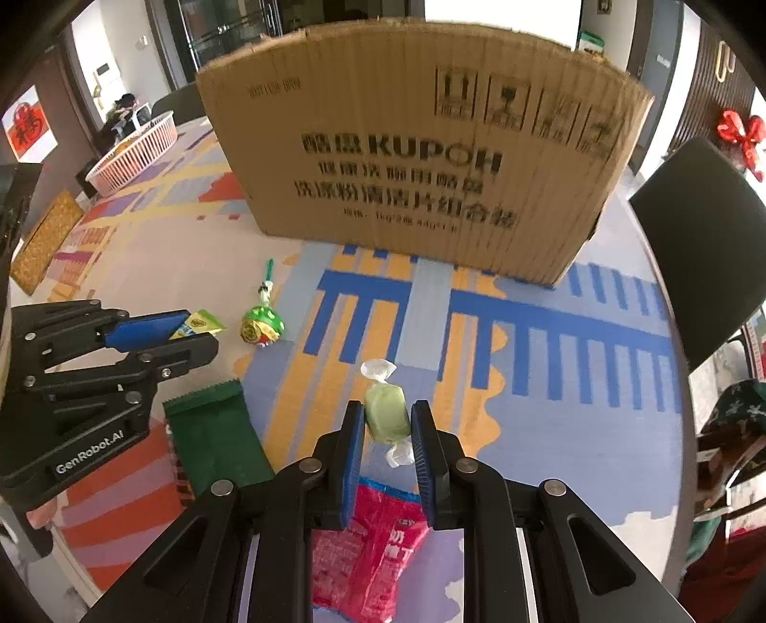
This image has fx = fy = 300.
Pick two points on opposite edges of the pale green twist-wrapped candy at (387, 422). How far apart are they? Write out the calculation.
Physical size ≈ 5.1 cm
Endpoints: (378, 359), (394, 467)
Size in the image = √((394 − 378)² + (467 − 359)²) = 109 px
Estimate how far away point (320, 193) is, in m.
0.166
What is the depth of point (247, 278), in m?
0.204
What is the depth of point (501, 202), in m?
0.135
